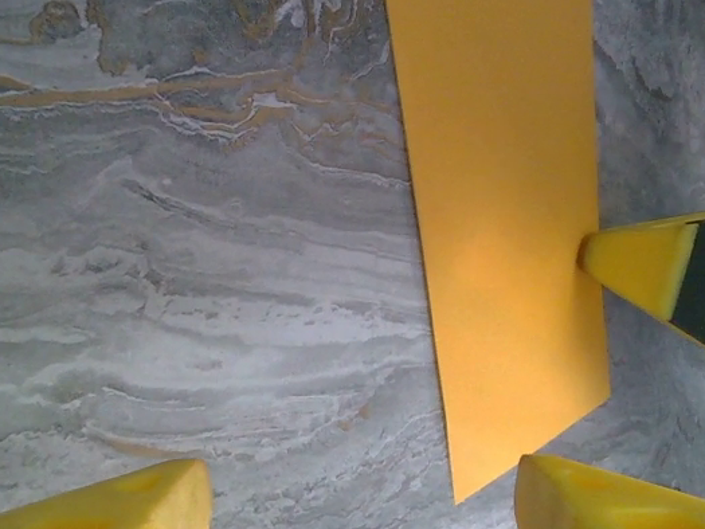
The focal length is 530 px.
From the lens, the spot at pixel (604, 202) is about twenty-two centimetres away.
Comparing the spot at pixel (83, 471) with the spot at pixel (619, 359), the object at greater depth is the spot at pixel (619, 359).
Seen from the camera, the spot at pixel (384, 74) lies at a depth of fifteen centimetres.
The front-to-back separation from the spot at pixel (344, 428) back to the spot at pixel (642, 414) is twelve centimetres.
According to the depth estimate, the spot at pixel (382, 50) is fifteen centimetres from the camera.
